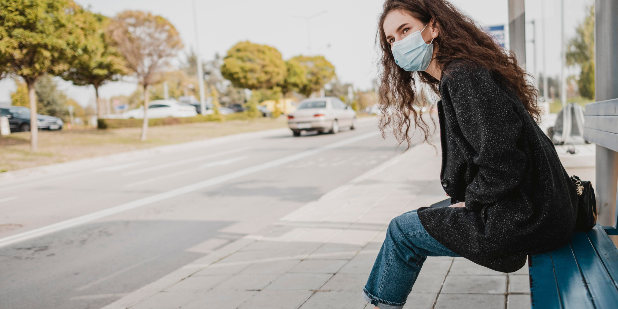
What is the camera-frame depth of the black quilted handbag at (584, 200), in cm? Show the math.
Edges: (578, 176), (582, 231)
True span across the view ≈ 22.9 cm
Span in pixels = √((582 - 578)² + (231 - 176)²) = 55 px
Focal length ≈ 470 px
Distance = focal length × true span / span in pixels = 470 × 22.9 / 55 = 195.7 cm
